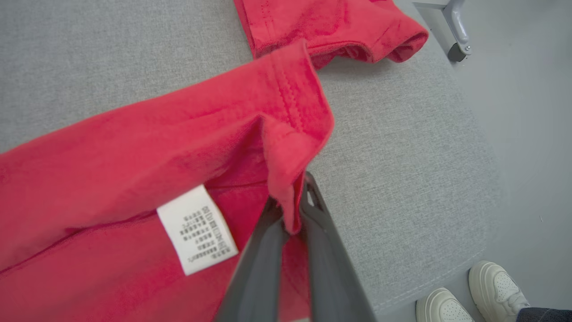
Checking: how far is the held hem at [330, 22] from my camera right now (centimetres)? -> 16.9cm
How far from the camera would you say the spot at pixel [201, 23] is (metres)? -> 0.197m
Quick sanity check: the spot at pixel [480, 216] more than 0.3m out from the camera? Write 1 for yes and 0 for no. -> 0
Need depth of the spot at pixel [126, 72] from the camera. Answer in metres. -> 0.172m
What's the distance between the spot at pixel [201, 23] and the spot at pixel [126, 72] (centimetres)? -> 7.8cm
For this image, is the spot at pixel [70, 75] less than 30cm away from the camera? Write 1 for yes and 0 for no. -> 1
